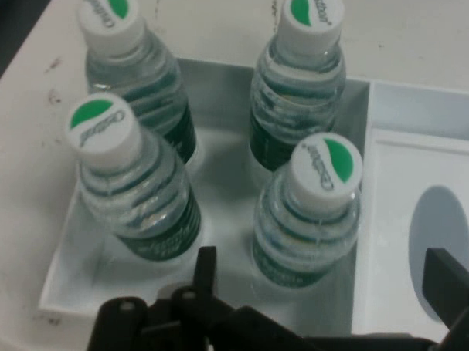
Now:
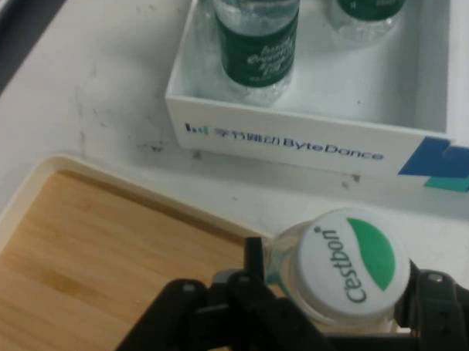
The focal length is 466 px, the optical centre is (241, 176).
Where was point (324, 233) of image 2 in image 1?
moved
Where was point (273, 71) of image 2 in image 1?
[172, 251]
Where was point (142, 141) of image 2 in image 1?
[38, 311]
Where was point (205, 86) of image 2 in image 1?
[110, 243]
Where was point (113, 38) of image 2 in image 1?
[14, 180]
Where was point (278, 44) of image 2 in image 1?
[169, 237]
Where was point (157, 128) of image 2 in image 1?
hidden
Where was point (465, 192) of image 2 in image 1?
out of view
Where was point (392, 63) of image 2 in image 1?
hidden
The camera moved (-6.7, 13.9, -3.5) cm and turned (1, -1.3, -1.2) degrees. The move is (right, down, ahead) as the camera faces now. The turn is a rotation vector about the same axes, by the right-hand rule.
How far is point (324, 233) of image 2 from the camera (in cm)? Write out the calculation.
Match in image 1: it moved, so can't triangulate
Depth by eye ≈ 14.3 cm
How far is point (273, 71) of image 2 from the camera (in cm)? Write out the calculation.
Match in image 1: (172, 251)
Lens distortion: small
Without the rotation = (172, 251) rotated by (-1, 1.3, 1.2) degrees = (181, 258)
Parallax in y = 258 - 71 = 187 px
Pixels from centre = 258 - 176 = 82 px
Depth = (focal length × move down - pixels from centre × move ahead) / parallax = (466 × 13.9 - 82 × (-3.5)) / 187 = (6477.4 - (-287)) / 187 = 6764.4 / 187 = 36.2 cm
